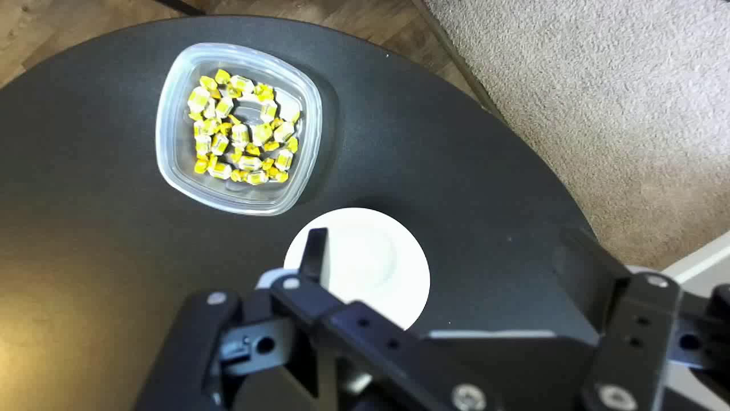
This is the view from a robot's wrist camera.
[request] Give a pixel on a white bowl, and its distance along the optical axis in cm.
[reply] (377, 252), 50.8 cm
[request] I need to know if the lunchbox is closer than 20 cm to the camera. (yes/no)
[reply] No
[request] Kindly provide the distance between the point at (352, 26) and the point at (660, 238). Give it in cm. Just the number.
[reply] 106.8
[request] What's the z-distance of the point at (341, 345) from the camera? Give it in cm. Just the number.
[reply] 8.9
